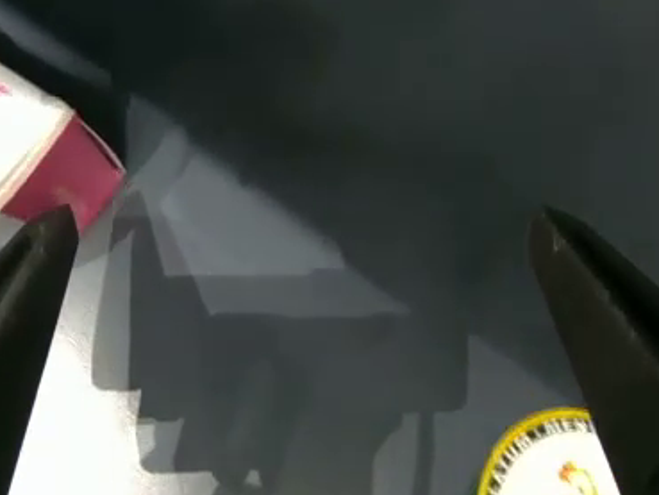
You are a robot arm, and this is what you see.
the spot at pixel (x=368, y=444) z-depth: 17 cm
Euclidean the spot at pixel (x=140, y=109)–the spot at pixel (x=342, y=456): 11 cm
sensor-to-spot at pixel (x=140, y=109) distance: 17 cm
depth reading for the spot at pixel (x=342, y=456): 17 cm
